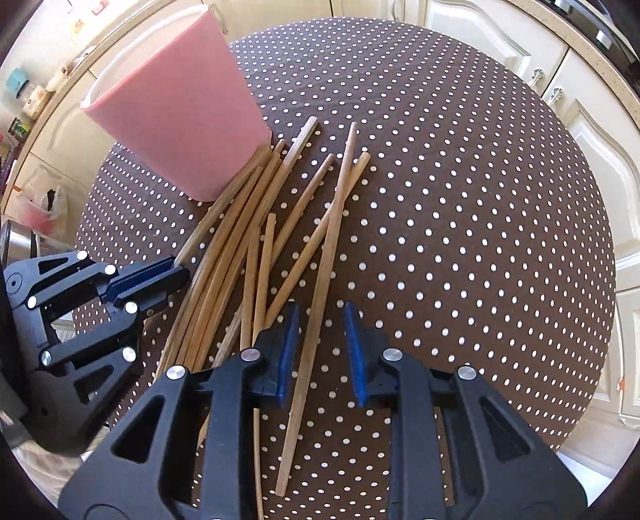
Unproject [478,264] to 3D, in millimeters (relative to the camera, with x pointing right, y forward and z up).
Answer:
(96, 129, -11)

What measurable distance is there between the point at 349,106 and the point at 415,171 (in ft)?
0.25

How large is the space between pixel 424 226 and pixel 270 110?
0.496 ft

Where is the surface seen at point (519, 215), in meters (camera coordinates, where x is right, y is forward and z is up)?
(0.140, 0.133, 0.023)

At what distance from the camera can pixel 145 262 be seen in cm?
16.0

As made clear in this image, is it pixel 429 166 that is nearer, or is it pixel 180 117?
pixel 180 117

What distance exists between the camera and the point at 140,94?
75 mm

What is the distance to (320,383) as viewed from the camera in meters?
0.12

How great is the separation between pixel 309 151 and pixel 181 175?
8.9 cm

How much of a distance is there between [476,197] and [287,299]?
13.9 centimetres

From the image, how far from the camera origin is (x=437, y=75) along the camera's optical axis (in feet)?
0.57

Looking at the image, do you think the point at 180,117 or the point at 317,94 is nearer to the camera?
the point at 180,117

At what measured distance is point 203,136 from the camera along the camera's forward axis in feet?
0.39

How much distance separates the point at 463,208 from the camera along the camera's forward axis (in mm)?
139

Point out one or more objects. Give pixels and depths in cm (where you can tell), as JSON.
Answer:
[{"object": "plastic bag", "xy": [41, 209]}, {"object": "tall pink cup", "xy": [181, 109], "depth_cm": 9.7}, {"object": "brown dotted cloth", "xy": [481, 201], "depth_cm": 14.0}, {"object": "long chopstick", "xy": [333, 241], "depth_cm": 13.9}]

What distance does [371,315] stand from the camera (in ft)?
0.43

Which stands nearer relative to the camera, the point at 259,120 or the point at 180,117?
the point at 180,117

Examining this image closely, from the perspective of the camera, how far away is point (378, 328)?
5.06 inches
